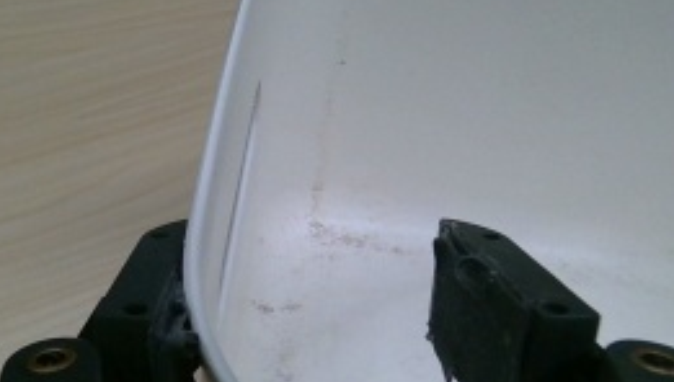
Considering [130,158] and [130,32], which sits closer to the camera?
[130,158]

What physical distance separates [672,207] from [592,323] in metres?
0.24

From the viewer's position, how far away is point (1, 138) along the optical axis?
0.939 ft

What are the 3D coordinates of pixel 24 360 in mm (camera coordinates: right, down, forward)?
(-39, 21, 64)

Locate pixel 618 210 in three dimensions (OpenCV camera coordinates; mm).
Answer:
(135, 10, 288)

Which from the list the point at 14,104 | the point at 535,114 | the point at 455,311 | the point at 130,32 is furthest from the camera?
the point at 130,32

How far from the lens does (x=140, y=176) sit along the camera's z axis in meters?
0.28

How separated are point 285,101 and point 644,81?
0.504 feet

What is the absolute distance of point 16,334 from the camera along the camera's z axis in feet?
0.70

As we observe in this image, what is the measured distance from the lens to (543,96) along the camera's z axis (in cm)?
26.1

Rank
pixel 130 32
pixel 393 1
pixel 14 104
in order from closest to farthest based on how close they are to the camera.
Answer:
1. pixel 393 1
2. pixel 14 104
3. pixel 130 32

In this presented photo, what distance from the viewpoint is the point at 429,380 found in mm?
230

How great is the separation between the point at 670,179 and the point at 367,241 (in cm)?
14.3

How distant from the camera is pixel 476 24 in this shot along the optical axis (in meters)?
0.24

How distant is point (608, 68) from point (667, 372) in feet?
0.69

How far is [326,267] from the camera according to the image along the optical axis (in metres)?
0.26

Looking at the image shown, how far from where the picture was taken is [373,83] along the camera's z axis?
0.25 metres

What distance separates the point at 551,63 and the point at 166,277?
21.7 cm

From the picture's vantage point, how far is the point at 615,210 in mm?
288

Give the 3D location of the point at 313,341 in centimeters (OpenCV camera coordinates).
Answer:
(-1.0, 6.4, 23.2)

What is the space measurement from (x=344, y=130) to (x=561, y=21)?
3.85 inches

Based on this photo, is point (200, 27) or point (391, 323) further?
point (200, 27)

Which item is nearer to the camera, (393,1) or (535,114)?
(393,1)
